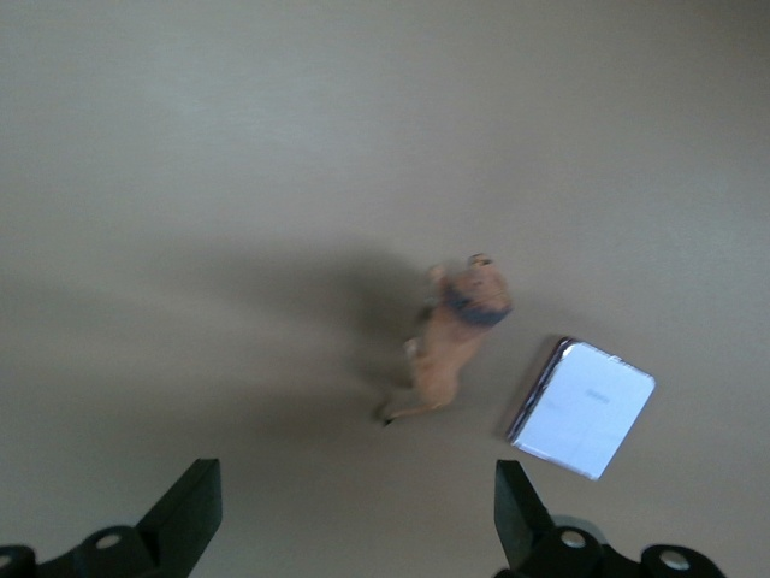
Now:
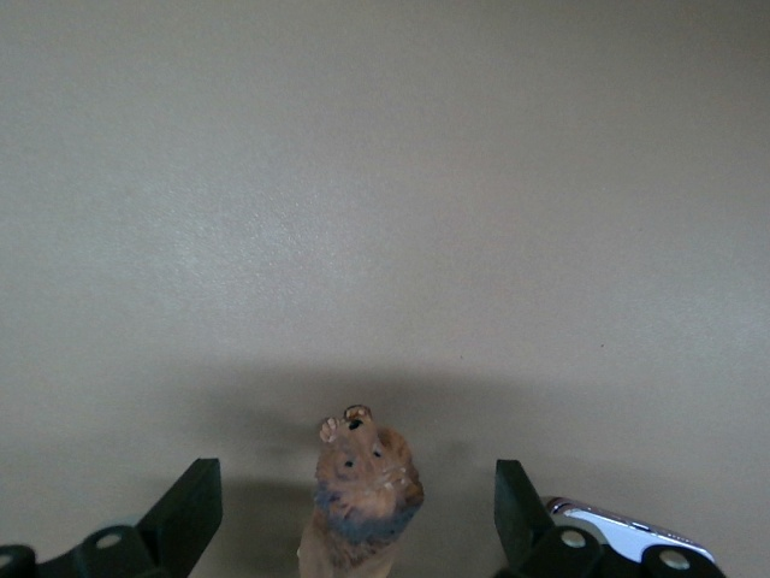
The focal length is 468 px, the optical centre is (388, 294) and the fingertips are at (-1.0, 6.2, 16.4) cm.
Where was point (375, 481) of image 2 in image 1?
[496, 293]
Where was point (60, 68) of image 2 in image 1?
out of view
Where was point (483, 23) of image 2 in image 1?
out of view
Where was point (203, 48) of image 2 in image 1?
out of view
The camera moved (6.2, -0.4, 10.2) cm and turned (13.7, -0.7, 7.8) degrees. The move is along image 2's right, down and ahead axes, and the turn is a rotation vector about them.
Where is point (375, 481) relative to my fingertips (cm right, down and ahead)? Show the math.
In image 1: (496, 293)
Lens distortion: small
With the camera's turn undone = (496, 293) rotated by (-13.7, 0.7, -7.8) degrees = (511, 391)
Shift in x = 511 - 375 = 136 px
Pixels from centre = 511 - 388 = 123 px
Depth = (focal length · move right - pixels from centre · move ahead) / shift = (468 · 6.2 - 123 · 10.2) / 136 = (2901.6 - 1254.6) / 136 = 1647 / 136 = 12.1 cm
Right of the camera = (x - centre x) · depth / focal length = (375 - 388) · 12.1 / 468 = -0.3 cm
Down from the camera = (y - centre y) · depth / focal length = (481 - 294) · 12.1 / 468 = 4.8 cm
From the fingertips = (right, down, depth) - fingertips = (-0.3, 4.8, 12.1) - (-1.0, 6.2, 16.4) = (0.7, -1.4, -4.3) cm
If I closed now, would that point be between the fingertips? maybe
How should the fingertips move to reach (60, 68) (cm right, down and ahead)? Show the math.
In image 1: out of view, so can't triangulate
Estimated depth ≈ 18.8 cm
Right of the camera ≈ -13.3 cm
Down from the camera ≈ -9.2 cm
From the fingertips = (right, down, depth) - fingertips = (-13.3, -9.2, 18.8) - (-1.0, 6.2, 16.4) = (-12.3, -15.4, 2.4) cm
If I closed now, would that point be between the fingertips? no
